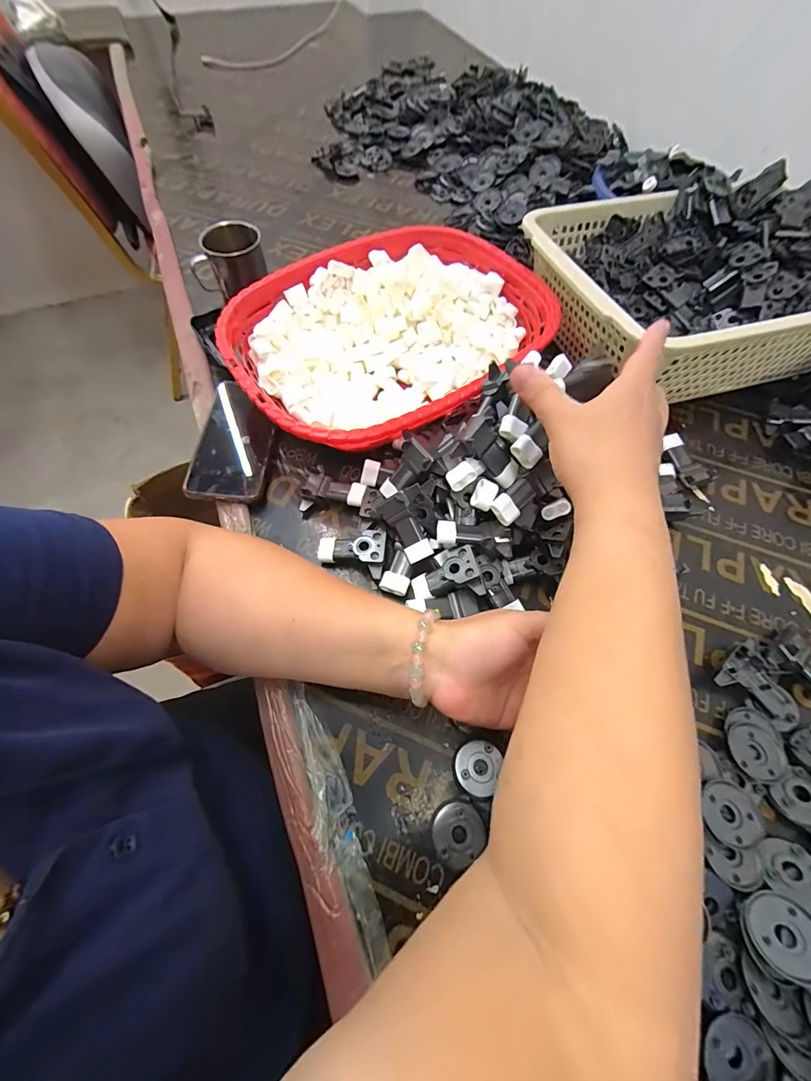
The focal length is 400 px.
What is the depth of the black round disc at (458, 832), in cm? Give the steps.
Edge pixels: (458, 799), (458, 874)
True size ≈ 5.5 cm
Size in the image = 874 - 799 = 75 px
Depth = focal length · true size / size in the image = 400 · 5.5 / 75 = 29.3 cm
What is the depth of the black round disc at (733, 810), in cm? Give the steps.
Edge pixels: (733, 784), (733, 848)
True size ≈ 4.8 cm
Size in the image = 848 - 784 = 64 px
Depth = focal length · true size / size in the image = 400 · 4.8 / 64 = 30.0 cm
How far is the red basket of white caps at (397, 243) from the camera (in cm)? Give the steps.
Edge pixels: (247, 397), (525, 266)
True size ≈ 35.7 cm
Size in the image = √((525 - 247)² + (397 - 266)²) = 307 px
Depth = focal length · true size / size in the image = 400 · 35.7 / 307 = 46.5 cm
